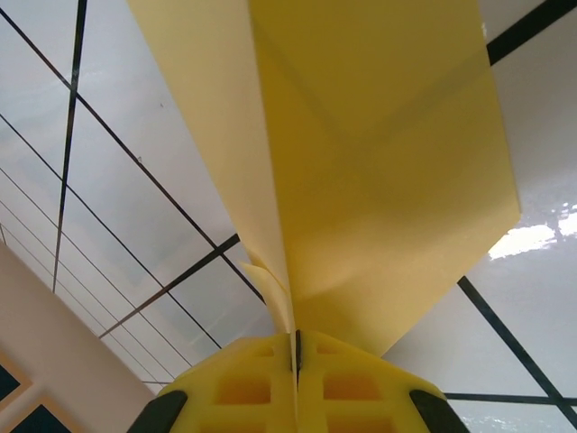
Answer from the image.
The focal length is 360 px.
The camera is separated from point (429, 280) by 11 cm.
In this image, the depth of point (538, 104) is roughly 7 cm.
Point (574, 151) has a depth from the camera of 7 cm.
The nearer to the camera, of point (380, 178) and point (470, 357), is point (380, 178).
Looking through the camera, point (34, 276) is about 57 cm away.
